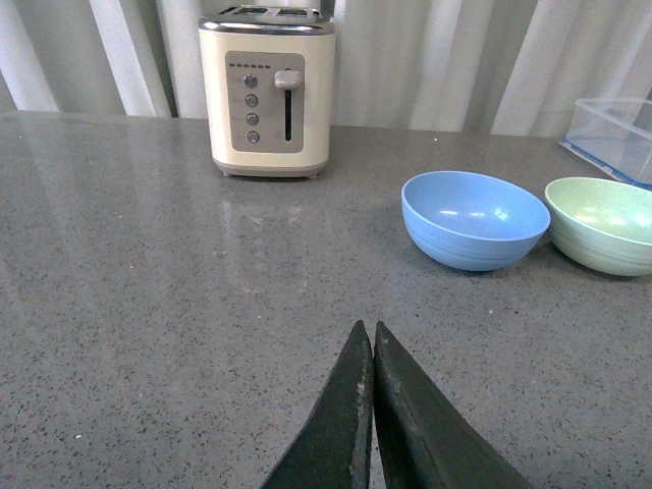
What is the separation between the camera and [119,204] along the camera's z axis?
0.458 m

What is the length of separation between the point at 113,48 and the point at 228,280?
55.1cm

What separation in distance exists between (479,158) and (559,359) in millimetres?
414

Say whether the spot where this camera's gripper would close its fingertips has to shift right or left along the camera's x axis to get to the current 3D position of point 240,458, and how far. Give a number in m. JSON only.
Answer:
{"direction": "left", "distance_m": 0.056}

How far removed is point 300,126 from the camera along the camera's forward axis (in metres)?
0.471

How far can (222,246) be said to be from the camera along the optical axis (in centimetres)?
39.5

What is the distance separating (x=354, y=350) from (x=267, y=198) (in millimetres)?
414

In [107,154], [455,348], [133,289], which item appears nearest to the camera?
[455,348]

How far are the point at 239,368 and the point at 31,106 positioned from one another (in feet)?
2.419

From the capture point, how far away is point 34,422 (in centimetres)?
23.5

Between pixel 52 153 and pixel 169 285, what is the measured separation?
39.0cm

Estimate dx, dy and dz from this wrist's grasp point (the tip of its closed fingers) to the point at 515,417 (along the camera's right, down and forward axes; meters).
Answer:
(0.111, 0.083, 0.152)

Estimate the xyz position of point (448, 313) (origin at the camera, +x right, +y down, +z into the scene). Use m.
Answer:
(0.100, 0.051, 0.330)

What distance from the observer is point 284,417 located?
0.804 ft

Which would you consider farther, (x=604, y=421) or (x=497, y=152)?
(x=497, y=152)

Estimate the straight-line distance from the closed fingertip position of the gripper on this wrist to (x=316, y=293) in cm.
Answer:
24.2

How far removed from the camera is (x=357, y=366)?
8.1 centimetres

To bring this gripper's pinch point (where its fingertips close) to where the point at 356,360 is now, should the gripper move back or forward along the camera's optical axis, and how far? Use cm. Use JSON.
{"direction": "back", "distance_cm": 1.9}

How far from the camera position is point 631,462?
0.233m

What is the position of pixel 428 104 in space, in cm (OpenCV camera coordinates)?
(18.2, -25.9, 71.9)

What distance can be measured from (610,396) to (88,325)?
371mm

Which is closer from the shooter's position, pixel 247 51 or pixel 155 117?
pixel 247 51

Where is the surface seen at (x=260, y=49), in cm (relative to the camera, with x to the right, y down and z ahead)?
(-6.9, -21.2, 42.6)

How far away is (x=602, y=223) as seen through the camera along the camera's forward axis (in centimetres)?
43.1

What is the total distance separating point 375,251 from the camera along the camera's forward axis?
0.399 meters

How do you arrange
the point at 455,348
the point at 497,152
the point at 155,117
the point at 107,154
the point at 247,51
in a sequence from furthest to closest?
the point at 155,117 > the point at 497,152 > the point at 107,154 > the point at 247,51 > the point at 455,348

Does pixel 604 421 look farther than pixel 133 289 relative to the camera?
No
